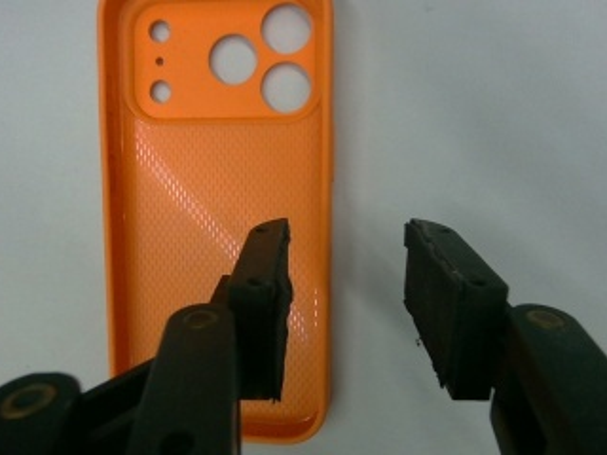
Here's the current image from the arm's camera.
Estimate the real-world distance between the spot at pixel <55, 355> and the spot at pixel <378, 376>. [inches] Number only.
4.8
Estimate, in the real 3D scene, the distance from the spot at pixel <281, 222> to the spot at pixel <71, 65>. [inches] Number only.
4.1
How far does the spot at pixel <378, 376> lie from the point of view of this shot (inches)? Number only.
5.6
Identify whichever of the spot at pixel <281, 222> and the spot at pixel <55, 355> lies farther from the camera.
spot at pixel <55, 355>
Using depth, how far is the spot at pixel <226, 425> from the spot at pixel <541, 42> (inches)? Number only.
5.6
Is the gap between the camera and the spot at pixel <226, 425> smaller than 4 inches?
Yes
